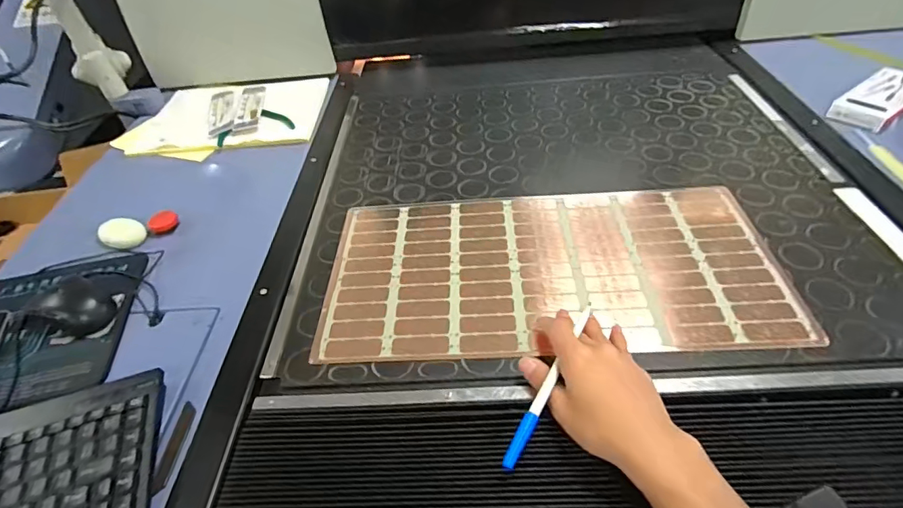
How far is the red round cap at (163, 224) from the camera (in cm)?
69.9
